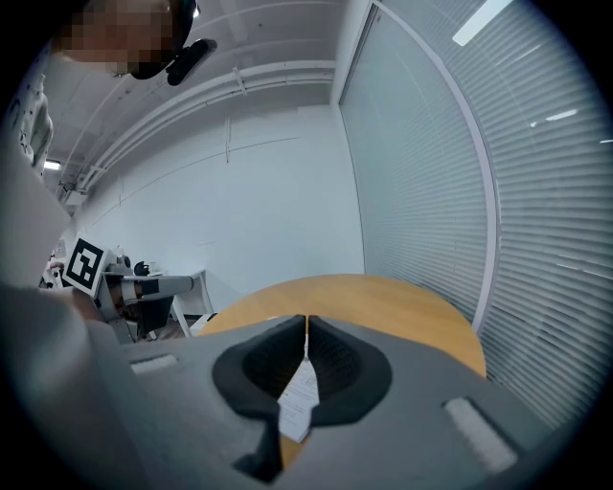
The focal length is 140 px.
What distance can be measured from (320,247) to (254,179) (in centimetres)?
114.4

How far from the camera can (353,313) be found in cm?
51.0

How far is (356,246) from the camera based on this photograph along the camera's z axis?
1579 millimetres

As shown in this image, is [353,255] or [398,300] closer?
[398,300]

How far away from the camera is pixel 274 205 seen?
64.22 inches

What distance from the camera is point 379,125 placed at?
765 mm

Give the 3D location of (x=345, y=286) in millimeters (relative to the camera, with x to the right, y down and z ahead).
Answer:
(202, 230, 759)

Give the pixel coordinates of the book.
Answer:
[298,393]

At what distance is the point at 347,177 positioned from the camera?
1507 millimetres

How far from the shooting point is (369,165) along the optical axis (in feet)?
3.412

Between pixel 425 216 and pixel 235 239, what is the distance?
1.818 m

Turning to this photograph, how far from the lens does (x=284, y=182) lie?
161.1cm

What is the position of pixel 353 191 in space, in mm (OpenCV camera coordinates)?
(496, -575, 1484)

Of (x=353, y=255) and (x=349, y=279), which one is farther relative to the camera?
(x=353, y=255)

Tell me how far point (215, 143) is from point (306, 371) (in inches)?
96.20

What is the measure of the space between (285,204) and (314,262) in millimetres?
764

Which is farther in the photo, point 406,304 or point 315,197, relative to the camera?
point 315,197

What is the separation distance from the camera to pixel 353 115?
105.5 centimetres
